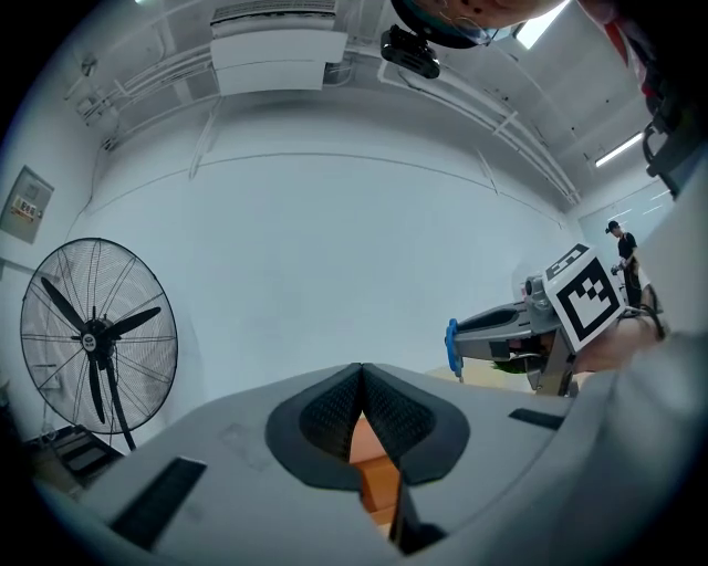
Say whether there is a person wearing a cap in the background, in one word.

Yes

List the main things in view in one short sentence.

A black fan, gripper jaws, another hand-held gripper with a marker cube, a person in the background, ceiling pipes and lights are in view.

How far would I have to move to get from the spot at pixel 273,137 to the spot at pixel 439,321 in a straight line (inches)? A rough figure will do.

62 inches

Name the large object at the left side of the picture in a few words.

A black electric fan

Q: distance between the point near 451,345 and the spot at pixel 287,334 (inches)? A rough figure will do.

25 inches

